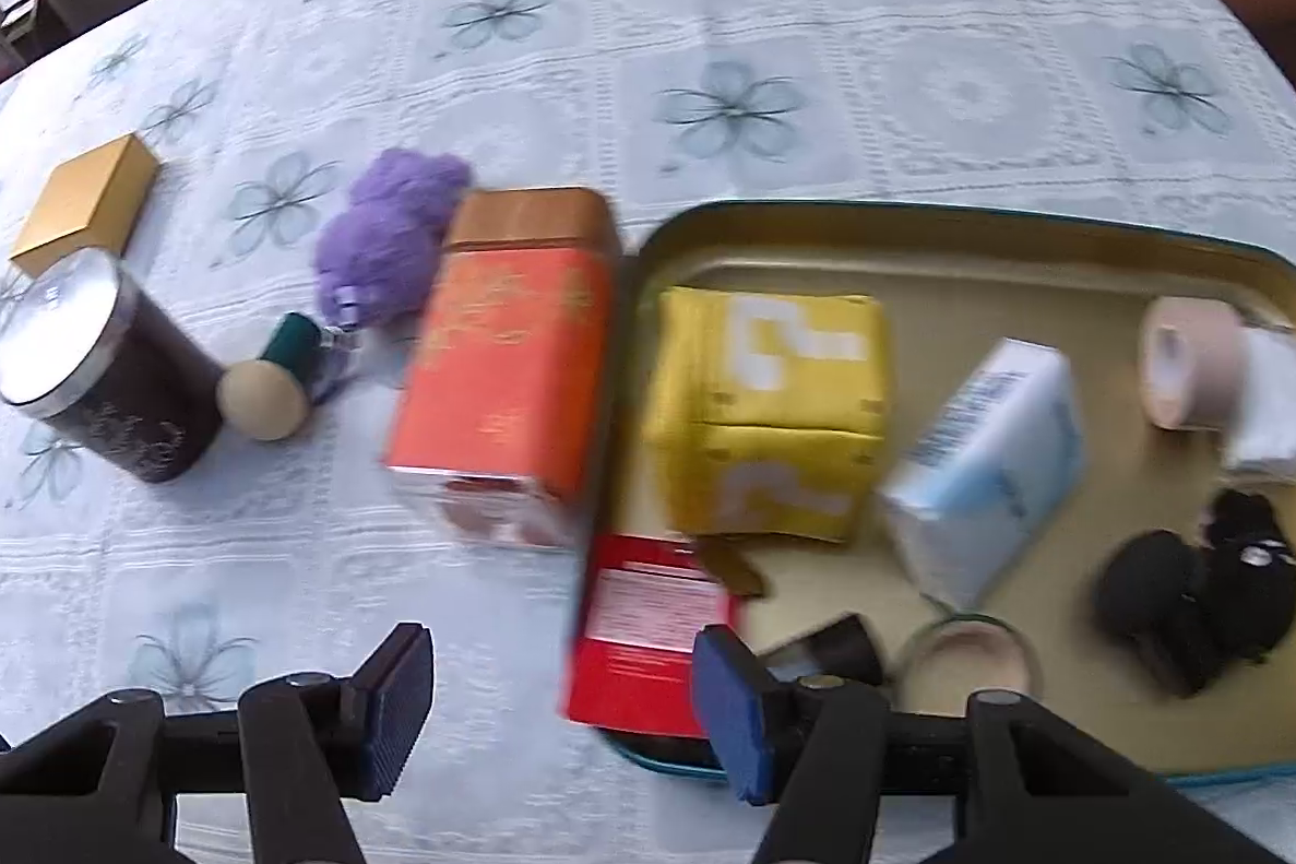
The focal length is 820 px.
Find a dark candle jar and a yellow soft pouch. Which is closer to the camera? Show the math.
Dark candle jar: pixel (88, 354), depth ≈ 28.6 cm
Yellow soft pouch: pixel (768, 399), depth ≈ 22.5 cm
Depths: 22.5 < 28.6
Answer: yellow soft pouch
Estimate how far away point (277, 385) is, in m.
0.333
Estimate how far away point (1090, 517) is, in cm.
24.8
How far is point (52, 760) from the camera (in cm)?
7.1
